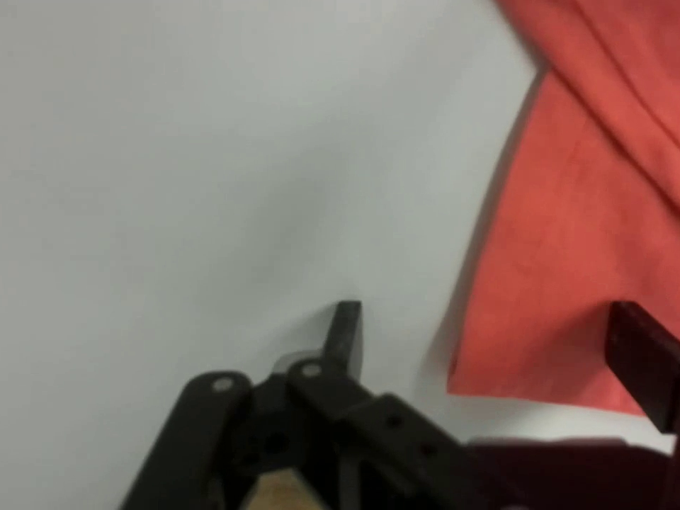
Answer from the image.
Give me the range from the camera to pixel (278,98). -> 141 millimeters.
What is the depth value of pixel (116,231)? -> 155 millimeters.
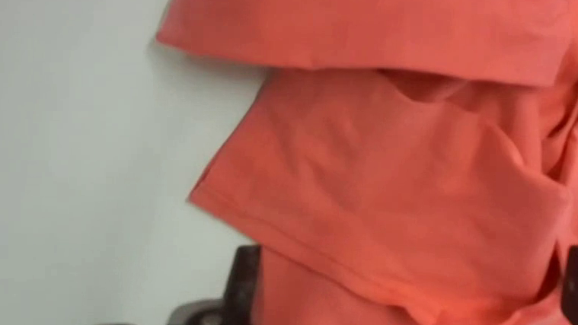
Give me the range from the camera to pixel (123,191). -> 279 millimeters.
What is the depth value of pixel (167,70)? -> 268 millimeters.
